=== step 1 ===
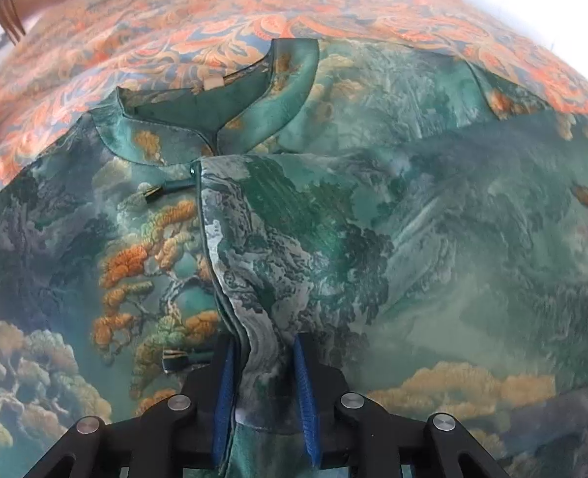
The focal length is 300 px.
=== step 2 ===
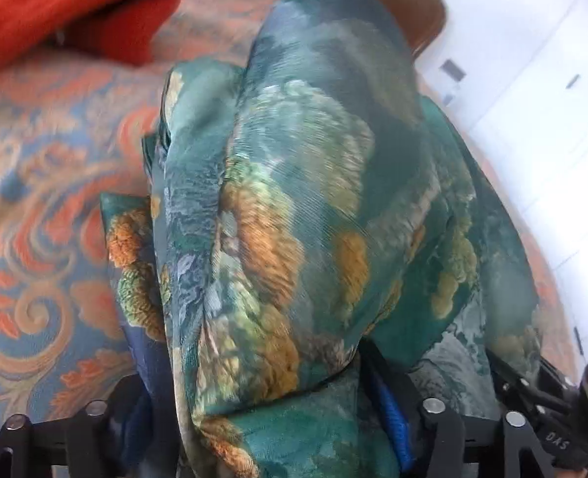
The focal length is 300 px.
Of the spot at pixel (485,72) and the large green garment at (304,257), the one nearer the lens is the large green garment at (304,257).
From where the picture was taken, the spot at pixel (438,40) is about 141.6 cm away.
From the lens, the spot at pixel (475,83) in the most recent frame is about 162.2 cm away.
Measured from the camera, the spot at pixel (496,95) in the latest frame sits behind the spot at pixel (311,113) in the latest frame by 156.4 cm.
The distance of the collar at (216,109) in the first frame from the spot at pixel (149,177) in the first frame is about 6.3 cm.
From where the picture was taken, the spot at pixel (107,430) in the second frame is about 5.3 cm away.
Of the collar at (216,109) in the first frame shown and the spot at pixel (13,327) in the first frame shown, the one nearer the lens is the spot at pixel (13,327) in the first frame shown.
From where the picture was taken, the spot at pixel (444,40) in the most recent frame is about 140.5 cm away.
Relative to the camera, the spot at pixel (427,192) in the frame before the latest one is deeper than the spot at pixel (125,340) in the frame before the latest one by 2.6 cm.
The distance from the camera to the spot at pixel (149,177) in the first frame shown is 14.9 cm.
